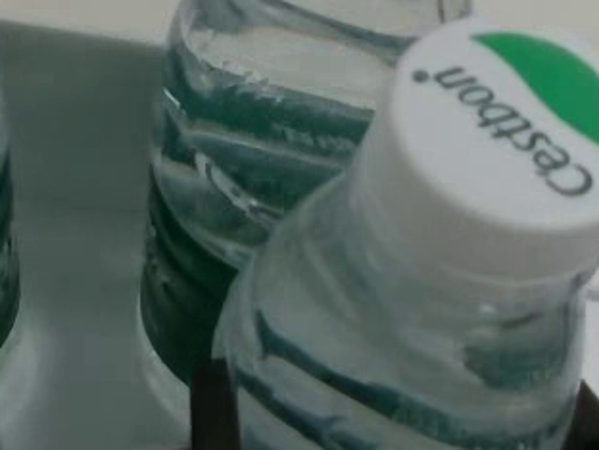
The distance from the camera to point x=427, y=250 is 13.9cm.
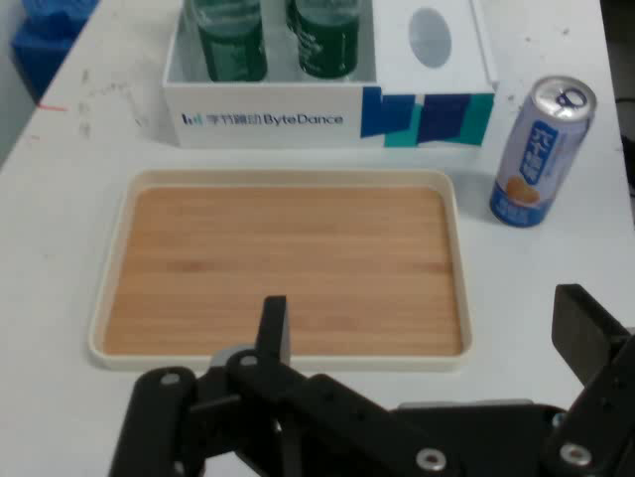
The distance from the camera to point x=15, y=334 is 48.9cm.
